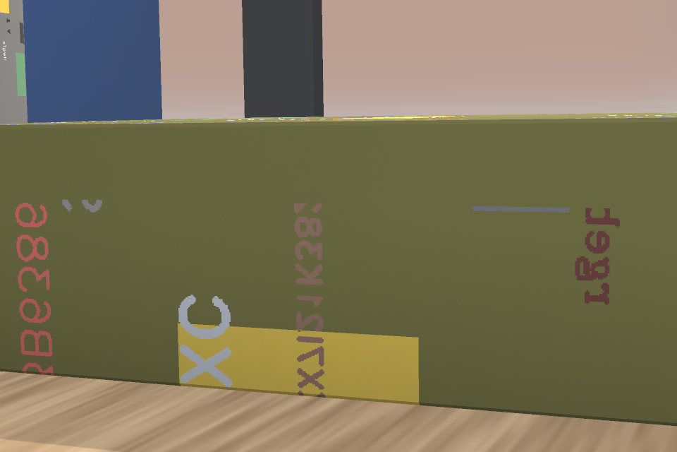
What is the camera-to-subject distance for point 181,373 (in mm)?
258

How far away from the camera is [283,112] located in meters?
3.051

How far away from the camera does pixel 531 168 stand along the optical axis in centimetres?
22.5

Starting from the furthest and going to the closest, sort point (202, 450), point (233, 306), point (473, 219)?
point (233, 306) → point (473, 219) → point (202, 450)

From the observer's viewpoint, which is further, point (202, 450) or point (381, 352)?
point (381, 352)

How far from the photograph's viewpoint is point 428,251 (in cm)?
23.5

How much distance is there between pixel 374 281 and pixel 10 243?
91 millimetres

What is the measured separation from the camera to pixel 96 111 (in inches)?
50.91

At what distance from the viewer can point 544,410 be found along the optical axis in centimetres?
22.9

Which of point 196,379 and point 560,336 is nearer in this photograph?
point 560,336

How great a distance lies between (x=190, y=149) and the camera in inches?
9.92

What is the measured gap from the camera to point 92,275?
10.40 inches

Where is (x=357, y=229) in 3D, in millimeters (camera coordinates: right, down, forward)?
(4, 1, 240)

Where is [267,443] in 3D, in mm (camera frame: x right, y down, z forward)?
(-13, 40, 214)

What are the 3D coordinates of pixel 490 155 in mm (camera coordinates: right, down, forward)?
(30, -14, 228)

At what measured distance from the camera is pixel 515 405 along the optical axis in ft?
0.759

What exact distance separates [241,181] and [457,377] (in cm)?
6.2

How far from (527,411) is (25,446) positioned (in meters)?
0.097

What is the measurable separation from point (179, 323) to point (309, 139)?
2.04 inches

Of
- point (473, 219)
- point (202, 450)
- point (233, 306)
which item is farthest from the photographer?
point (233, 306)

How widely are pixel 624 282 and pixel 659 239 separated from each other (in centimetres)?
1.1

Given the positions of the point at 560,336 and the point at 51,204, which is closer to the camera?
the point at 560,336
